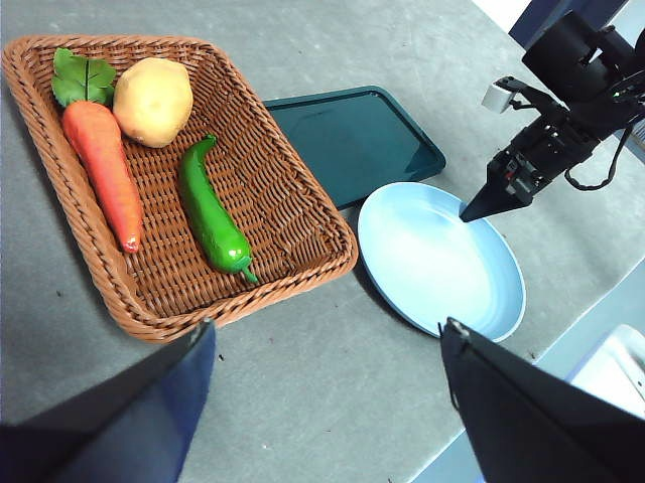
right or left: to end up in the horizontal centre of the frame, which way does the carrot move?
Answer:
right
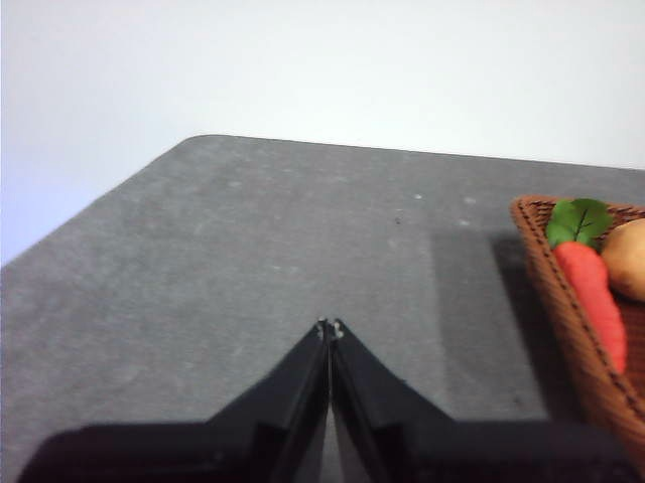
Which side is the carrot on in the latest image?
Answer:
right
